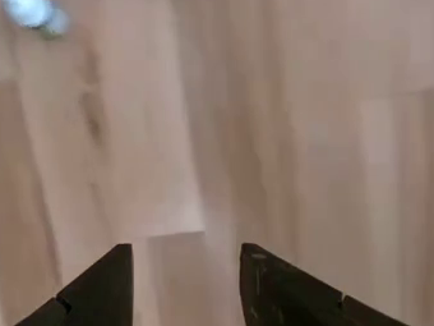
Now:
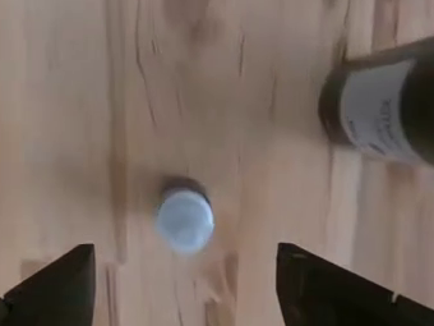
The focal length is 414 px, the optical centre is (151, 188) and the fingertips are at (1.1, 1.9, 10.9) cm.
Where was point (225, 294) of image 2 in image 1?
[94, 86]
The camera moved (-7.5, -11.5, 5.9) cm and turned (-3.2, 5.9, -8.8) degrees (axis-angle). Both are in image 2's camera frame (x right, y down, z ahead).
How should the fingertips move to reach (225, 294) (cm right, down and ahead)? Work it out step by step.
In image 1: (94, 86)
Lens distortion: small
Corrected for the turn = (94, 86) rotated by (3.2, -5.9, 8.8) degrees = (67, 48)
Shift in y = 48 - 294 = -246 px
Pixels from centre = 48 - 188 = -140 px
Depth = (focal length × move down - pixels from centre × move ahead) / shift = (414 × (-11.5) - (-140) × 5.9) / (-246) = (-4761 - (-826)) / (-246) = -3935 / (-246) = 16.0 cm
Right of the camera = (x - centre x) × depth / focal length = (225 - 151) × 16.0 / 414 = 2.9 cm
Down from the camera = (y - centre y) × depth / focal length = (294 - 188) × 16.0 / 414 = 4.1 cm
From the fingertips = (right, down, depth) - fingertips = (2.9, 4.1, 16.0) - (1.1, 1.9, 10.9) = (1.8, 2.2, 5.1) cm
Between the fingers? no
